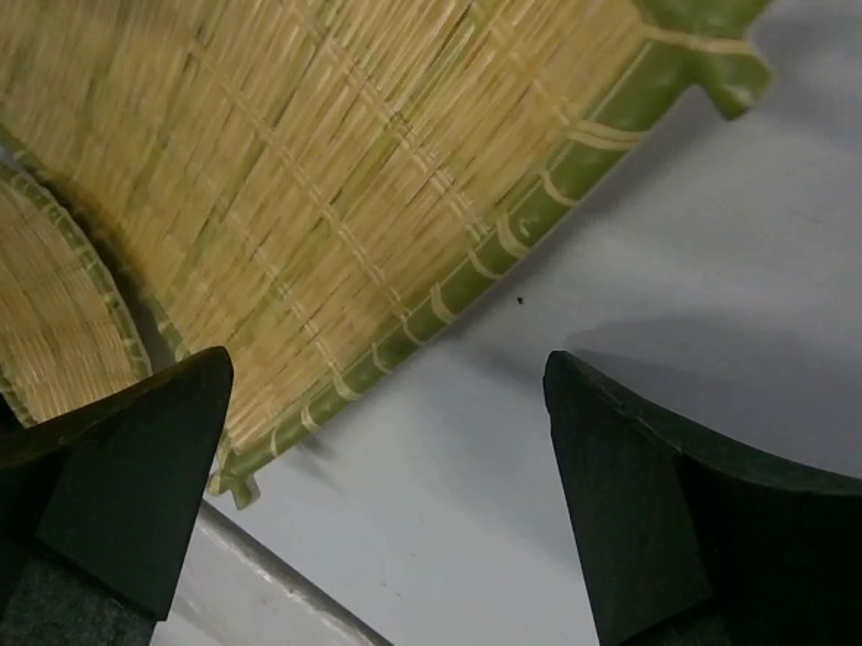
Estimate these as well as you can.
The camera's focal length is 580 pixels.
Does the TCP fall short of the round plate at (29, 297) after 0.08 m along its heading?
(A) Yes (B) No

(A) Yes

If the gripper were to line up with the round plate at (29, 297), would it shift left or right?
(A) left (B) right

(A) left

